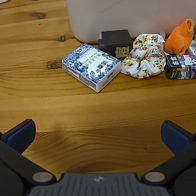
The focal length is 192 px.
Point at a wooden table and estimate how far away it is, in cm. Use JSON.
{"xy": [9, 67], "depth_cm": 27.1}
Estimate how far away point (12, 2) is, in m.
0.432
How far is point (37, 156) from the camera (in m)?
0.180
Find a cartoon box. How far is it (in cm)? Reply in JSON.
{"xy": [183, 67], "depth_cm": 23.3}
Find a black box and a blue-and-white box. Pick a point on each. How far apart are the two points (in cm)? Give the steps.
Black box: pixel (115, 44), depth ≈ 25.2 cm
Blue-and-white box: pixel (91, 71), depth ≈ 23.1 cm
Gap across the image ≈ 4.8 cm
Depth gap = 25.2 - 23.1 = 2.1 cm
Total distance = √(gap across the image² + depth gap²) = √(4.8² + 2.1²) = 5.2 cm
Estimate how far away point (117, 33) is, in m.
0.267
